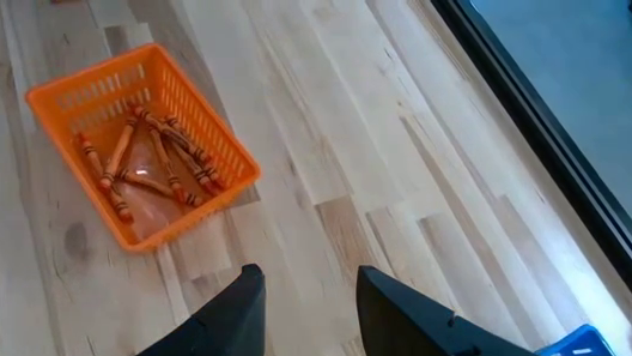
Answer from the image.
### Is the part of the blue basket located at (582, 347) lost if only the left half of the frame is kept?
yes

### Would turning the camera left swing it away from or toward the orange basket located at (77, 103)?
toward

